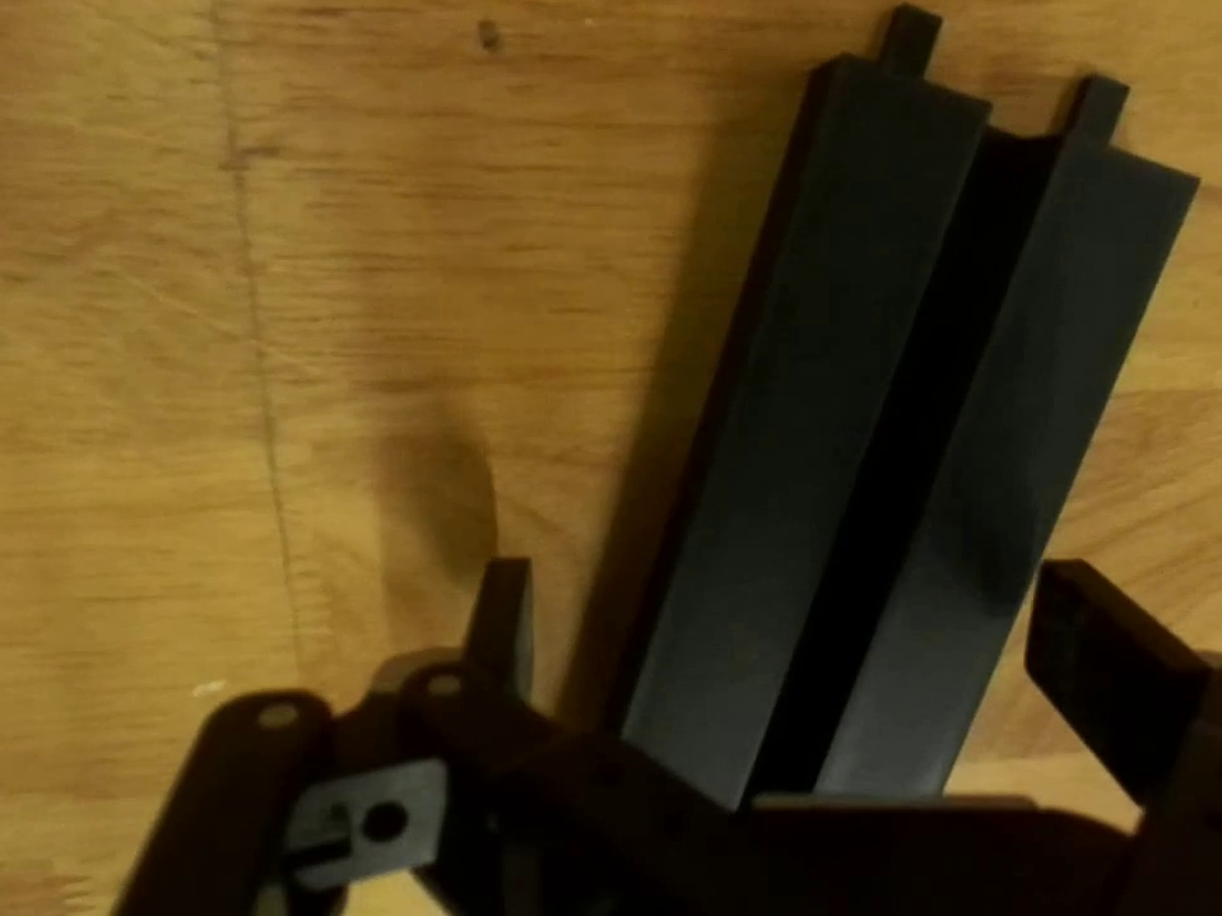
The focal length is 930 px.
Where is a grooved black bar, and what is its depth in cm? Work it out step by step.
Position in the image: (891, 130)
Edge pixels: (710, 391), (866, 448)
Size in pixels = √((866 − 710)² + (448 − 391)²) = 166 px
True size ≈ 2.8 cm
Depth = focal length × true size / size in pixels = 930 × 2.8 / 166 = 15.7 cm
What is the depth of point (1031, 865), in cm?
8.7
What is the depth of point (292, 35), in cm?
14.2
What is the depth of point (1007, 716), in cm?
19.7
